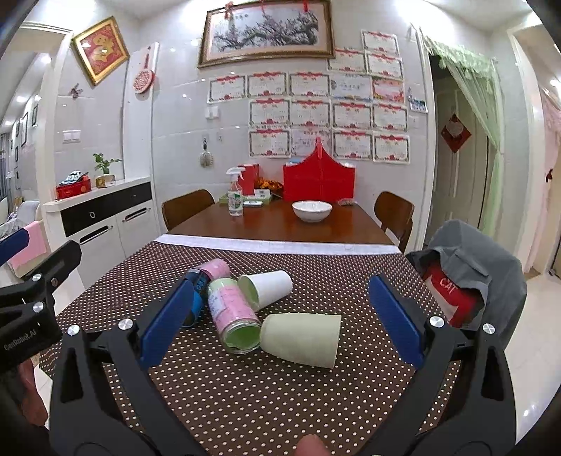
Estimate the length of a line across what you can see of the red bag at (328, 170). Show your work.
Actual size ≈ 41.7 cm
Edges: (283, 170), (355, 170)
Size in the image = 355 - 283 = 72 px
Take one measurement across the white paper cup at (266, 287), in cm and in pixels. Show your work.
Actual size ≈ 6.1 cm
Edges: (259, 273), (275, 302)
Size in the image = √((275 - 259)² + (302 - 273)²) = 33 px
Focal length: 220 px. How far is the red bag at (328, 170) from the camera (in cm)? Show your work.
Distance from the camera = focal length × actual size / size in the image = 220 × 41.7 / 72 = 127.4 cm
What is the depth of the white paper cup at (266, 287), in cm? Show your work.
Distance from the camera = focal length × actual size / size in the image = 220 × 6.1 / 33 = 40.7 cm
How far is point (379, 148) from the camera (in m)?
1.299
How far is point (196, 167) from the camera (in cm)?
148.0
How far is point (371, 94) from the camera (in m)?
1.197
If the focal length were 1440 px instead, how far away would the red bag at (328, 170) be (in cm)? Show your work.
Distance from the camera = focal length × actual size / size in the image = 1440 × 41.7 / 72 = 834.0 cm
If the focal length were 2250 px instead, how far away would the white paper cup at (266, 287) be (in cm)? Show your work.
Distance from the camera = focal length × actual size / size in the image = 2250 × 6.1 / 33 = 415.9 cm
